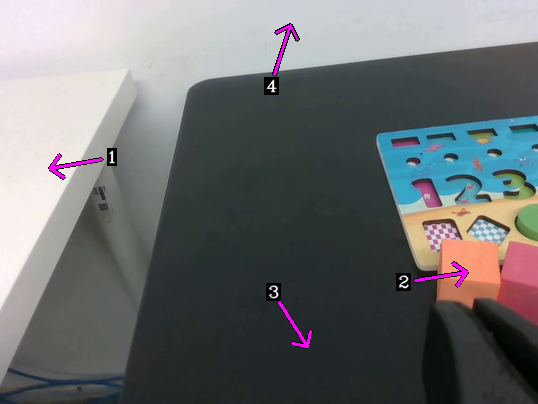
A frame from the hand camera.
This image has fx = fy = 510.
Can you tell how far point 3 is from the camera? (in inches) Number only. 12.8
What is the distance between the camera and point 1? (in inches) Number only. 19.0
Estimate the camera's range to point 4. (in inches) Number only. 24.4
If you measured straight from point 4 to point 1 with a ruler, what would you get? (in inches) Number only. 12.8
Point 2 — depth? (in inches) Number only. 12.8
